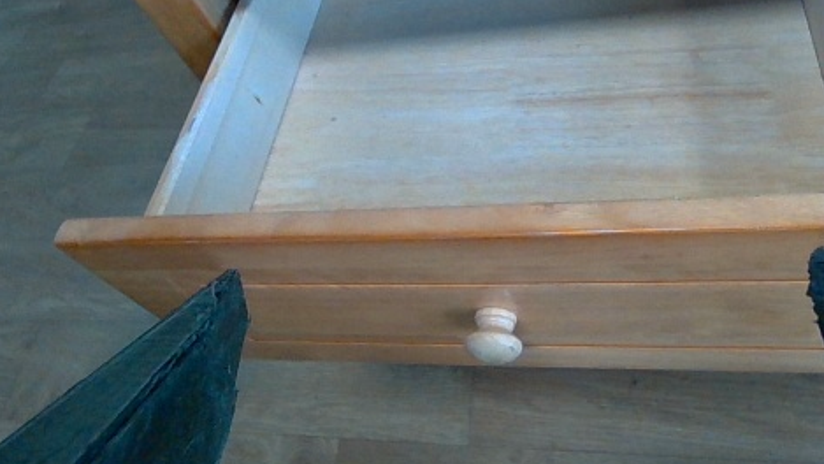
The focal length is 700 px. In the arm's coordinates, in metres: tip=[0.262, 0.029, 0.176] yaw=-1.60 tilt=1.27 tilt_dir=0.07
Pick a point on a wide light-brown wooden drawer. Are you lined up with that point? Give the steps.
Wide light-brown wooden drawer: pixel (601, 255)
Spot straight below the gripper: below the image
Offset right in the image ≈ 0.005 m
Offset up in the image ≈ 0.089 m
Image right, in the arm's axes = (cos(yaw), sin(yaw)) = (cos(-1.60), sin(-1.60)) = (-0.029, -1.000)
Image up, in the arm's axes = (-sin(yaw), cos(yaw)) = (1.000, -0.029)
Move = offset right · image right + offset up · image up = 0.005 · (-0.029, -1.000) + 0.089 · (1.000, -0.029) = (0.089, -0.008) m
New position = tip + move = (0.262, 0.029) + (0.089, -0.008) = (0.351, 0.021) m
Length of the move = √(0.089² + (-0.008)²) = 0.089 m
Lined up (within 0.02 m)? 0.089 ≥ 0.02, so no
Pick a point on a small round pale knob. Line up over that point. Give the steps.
Small round pale knob: pixel (496, 334)
Spot straight below the gripper: below the image
Offset right in the image ≈ -0.044 m
Offset up in the image ≈ 0.083 m
Image right, in the arm's axes = (cos(yaw), sin(yaw)) = (cos(-1.60), sin(-1.60)) = (-0.029, -1.000)
Image up, in the arm's axes = (-sin(yaw), cos(yaw)) = (1.000, -0.029)
Move = offset right · image right + offset up · image up = -0.044 · (-0.029, -1.000) + 0.083 · (1.000, -0.029) = (0.084, 0.042) m
New position = tip + move = (0.262, 0.029) + (0.084, 0.042) = (0.346, 0.071) m
Length of the move = √(0.084² + 0.042²) = 0.094 m
Lined up before the move (within 0.02 m)? 0.094 ≥ 0.02, so no
